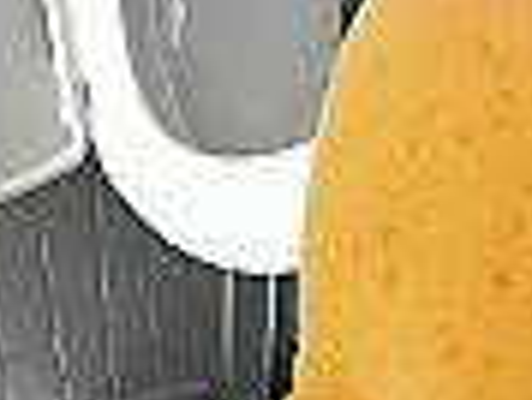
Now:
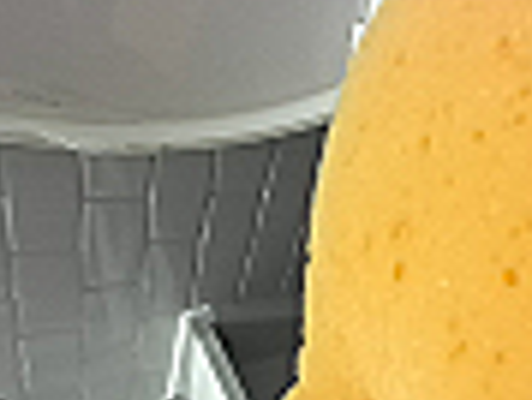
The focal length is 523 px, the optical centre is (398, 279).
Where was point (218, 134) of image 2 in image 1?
out of view
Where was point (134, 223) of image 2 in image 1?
out of view
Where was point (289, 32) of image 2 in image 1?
[14, 119]
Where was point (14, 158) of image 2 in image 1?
out of view
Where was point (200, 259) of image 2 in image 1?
[62, 362]
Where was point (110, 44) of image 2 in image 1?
out of view
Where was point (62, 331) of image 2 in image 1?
out of view
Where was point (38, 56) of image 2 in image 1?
out of view
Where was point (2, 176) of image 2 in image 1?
out of view
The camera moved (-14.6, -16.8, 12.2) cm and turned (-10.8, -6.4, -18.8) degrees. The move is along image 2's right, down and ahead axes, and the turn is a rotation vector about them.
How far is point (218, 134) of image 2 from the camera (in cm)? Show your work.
Same point in image 1: out of view, so can't triangulate
Estimated depth ≈ 33.5 cm
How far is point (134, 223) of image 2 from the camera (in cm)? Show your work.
Same point in image 1: out of view, so can't triangulate
Estimated depth ≈ 69.1 cm
